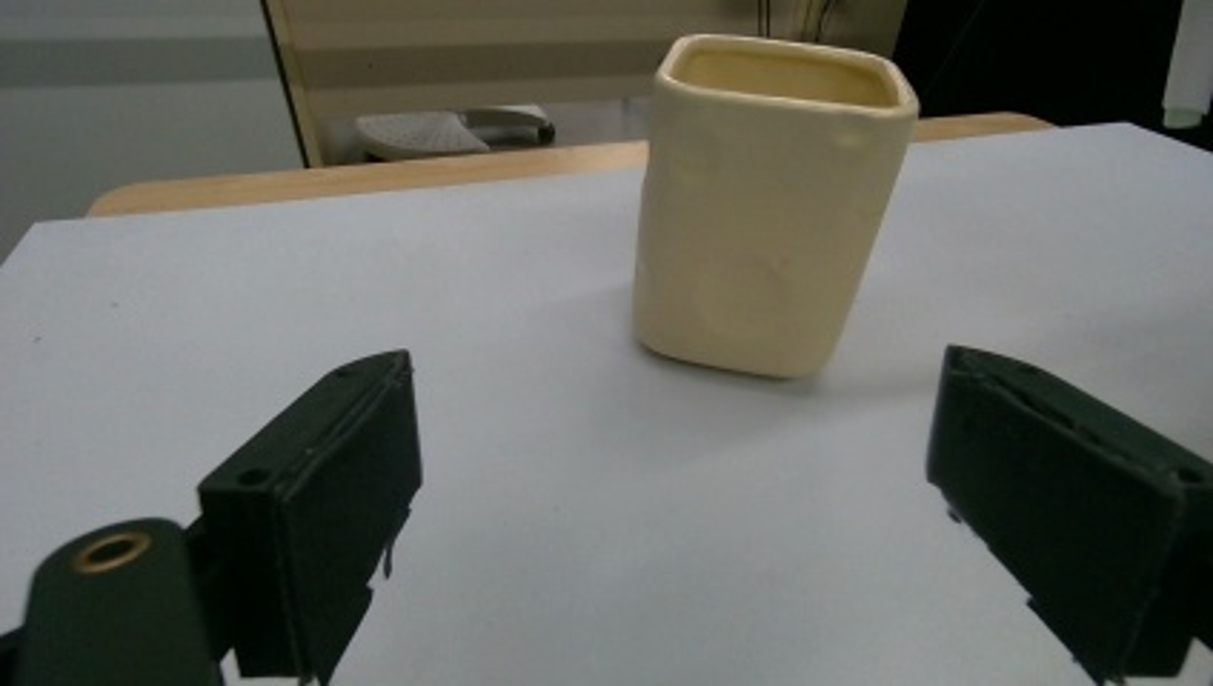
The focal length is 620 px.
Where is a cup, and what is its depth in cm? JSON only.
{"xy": [782, 118], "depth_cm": 18.6}
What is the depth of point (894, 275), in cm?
32.2
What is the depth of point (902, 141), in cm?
19.1
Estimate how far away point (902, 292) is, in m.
0.309
